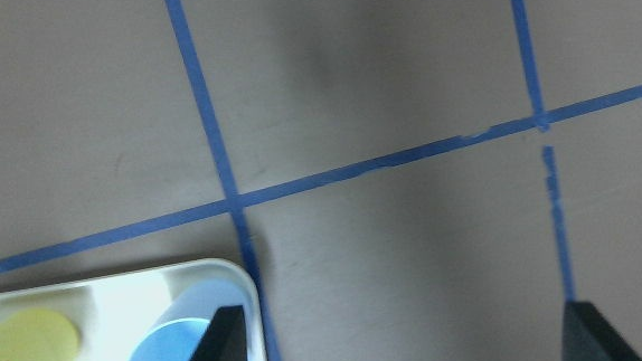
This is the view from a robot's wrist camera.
Does the cup at (38, 339) appear on the left or right relative to the tool tip?
Answer:
Left.
Looking at this photo, what's the depth of the cup at (38, 339)?
Answer:
0.346 m.
I'd like to know the vertical offset, gripper frame, from my fingers' line to the cup at (38, 339).
Answer:
Down by 0.105 m.
